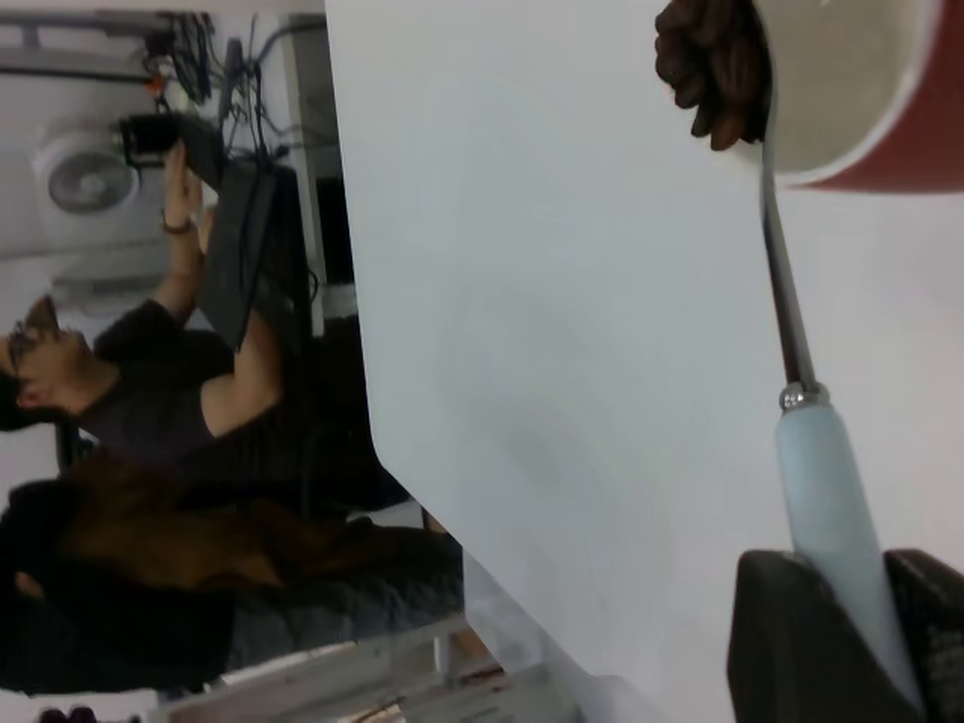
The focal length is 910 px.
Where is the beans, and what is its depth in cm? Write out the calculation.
Pixel: (713, 59)
Edges: (658, 75), (770, 75)
Size in the image = 770 − 658 = 112 px
True size ≈ 3.0 cm
Depth = focal length × true size / size in the image = 910 × 3.0 / 112 = 24.4 cm
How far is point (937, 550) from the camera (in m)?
0.294
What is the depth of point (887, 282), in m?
0.292
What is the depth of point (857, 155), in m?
0.183
